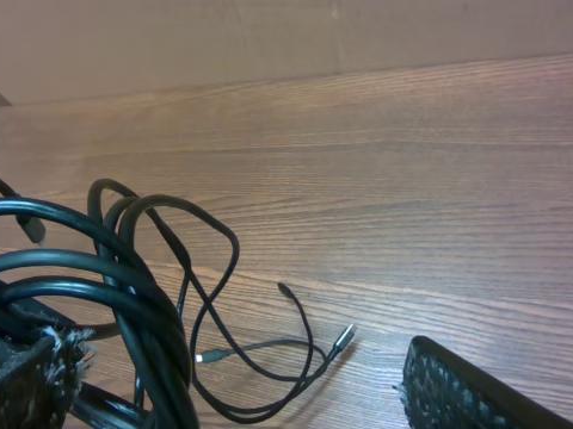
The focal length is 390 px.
1. i need the depth for point <190, 85>
[centimeters] A rough figure will do.
75 cm
2. i need the depth for point <22, 23>
[centimeters] A rough figure will do.
69 cm
3. i need the depth for point <256, 198>
[centimeters] A rough figure will do.
57 cm
4. i need the depth for point <267, 385>
[centimeters] A rough figure will do.
43 cm
5. i need the depth for point <220, 209>
[centimeters] A rough figure will do.
58 cm
6. i need the depth for point <404, 209>
[centimeters] A rough figure will do.
51 cm
